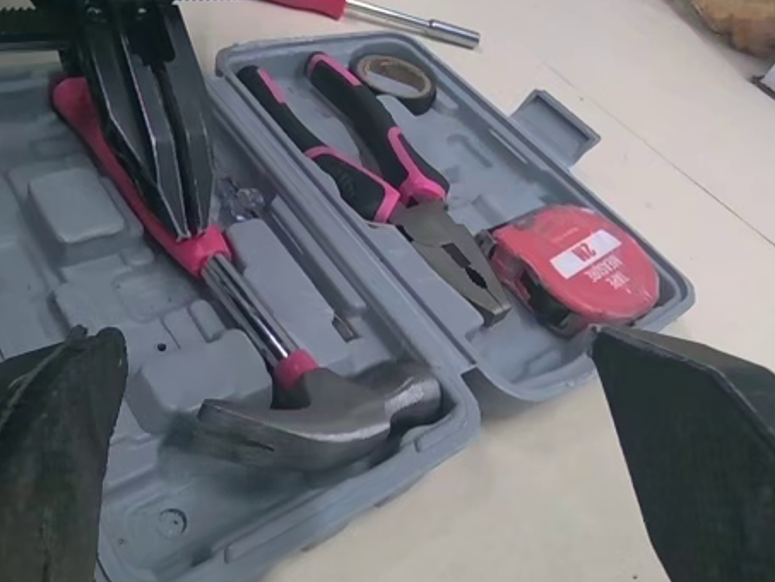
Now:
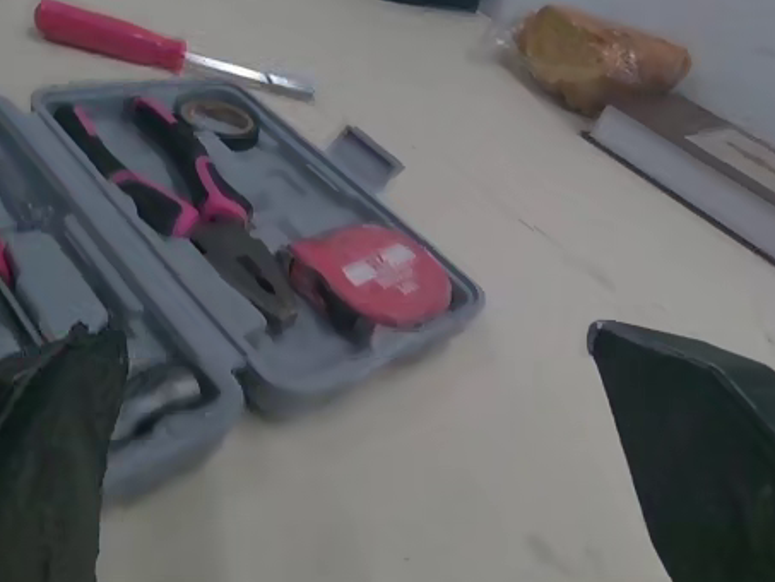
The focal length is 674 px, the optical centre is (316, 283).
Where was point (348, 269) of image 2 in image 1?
[556, 260]
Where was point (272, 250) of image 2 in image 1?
[473, 235]
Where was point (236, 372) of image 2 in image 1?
[464, 374]
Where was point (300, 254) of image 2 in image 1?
[504, 241]
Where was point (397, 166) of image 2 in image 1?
[593, 138]
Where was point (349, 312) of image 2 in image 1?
[560, 307]
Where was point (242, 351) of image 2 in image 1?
[465, 352]
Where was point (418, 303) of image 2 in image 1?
[628, 299]
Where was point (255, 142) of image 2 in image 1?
[432, 104]
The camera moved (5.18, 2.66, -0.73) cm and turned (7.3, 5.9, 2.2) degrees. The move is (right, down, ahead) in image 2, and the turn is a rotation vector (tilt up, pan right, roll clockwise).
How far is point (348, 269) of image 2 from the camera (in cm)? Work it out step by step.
Match in image 1: (556, 260)
Lens distortion: small
Corrected for the turn = (556, 260) rotated by (-7.3, -5.9, -2.2) degrees = (481, 338)
Shift in x = 481 - 348 = 133 px
Pixels from centre = 481 - 316 = 165 px
Depth = (focal length * move right - pixels from centre * move ahead) / shift = (674 * 5.18 - 165 * (-0.73)) / 133 = (3491.32 - (-120.45)) / 133 = 3611.77 / 133 = 27.2 cm
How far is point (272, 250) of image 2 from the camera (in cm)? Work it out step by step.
Match in image 1: (473, 235)
Lens distortion: small
Corrected for the turn = (473, 235) rotated by (-7.3, -5.9, -2.2) degrees = (401, 317)
Shift in x = 401 - 272 = 129 px
Pixels from centre = 401 - 316 = 85 px
Depth = (focal length * move right - pixels from centre * move ahead) / shift = (674 * 5.18 - 85 * (-0.73)) / 129 = (3491.32 - (-62.05)) / 129 = 3553.37 / 129 = 27.5 cm
